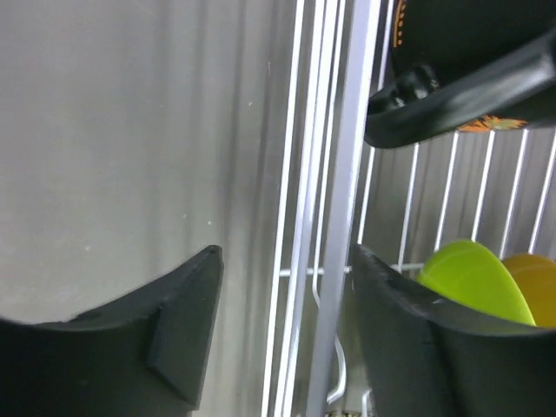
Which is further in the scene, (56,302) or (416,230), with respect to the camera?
(416,230)

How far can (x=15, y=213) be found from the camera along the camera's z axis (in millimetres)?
164

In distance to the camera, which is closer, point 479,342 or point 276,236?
point 479,342

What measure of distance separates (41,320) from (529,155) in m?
0.35

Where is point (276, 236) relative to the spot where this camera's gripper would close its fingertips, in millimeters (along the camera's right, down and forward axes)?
(-4, -2, 61)

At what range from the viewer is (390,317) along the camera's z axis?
0.09 m

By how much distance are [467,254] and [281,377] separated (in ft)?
0.49

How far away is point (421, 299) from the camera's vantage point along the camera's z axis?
8.6 cm

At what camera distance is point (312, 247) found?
0.22m

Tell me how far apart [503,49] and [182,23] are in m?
0.15

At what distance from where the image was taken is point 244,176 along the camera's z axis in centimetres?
19.7

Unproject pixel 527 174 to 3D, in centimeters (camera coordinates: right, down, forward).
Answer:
(19.7, -2.8, 26.9)

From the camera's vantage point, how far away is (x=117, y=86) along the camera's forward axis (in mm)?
167

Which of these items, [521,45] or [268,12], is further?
[268,12]

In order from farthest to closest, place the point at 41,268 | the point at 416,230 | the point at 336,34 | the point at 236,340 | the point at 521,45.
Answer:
1. the point at 416,230
2. the point at 236,340
3. the point at 336,34
4. the point at 41,268
5. the point at 521,45

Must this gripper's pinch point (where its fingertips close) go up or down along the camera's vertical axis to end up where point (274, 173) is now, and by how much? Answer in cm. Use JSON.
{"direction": "up", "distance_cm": 4.0}

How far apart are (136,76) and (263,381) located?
0.664 ft

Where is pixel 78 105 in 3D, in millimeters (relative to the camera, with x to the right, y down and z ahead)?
(-99, -50, 163)

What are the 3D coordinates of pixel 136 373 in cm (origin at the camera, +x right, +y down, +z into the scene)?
(-2.9, 3.2, 6.6)

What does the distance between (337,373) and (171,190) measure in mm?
175

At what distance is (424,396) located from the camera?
69 millimetres

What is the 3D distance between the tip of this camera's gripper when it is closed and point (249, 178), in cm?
6.4

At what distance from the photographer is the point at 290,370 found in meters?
0.23

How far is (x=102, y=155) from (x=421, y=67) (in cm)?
16.5

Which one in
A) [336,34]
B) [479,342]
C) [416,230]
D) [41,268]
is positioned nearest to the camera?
[479,342]

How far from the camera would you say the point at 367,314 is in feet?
0.37

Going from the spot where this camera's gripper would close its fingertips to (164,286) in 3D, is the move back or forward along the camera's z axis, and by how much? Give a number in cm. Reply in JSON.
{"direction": "back", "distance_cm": 5.2}
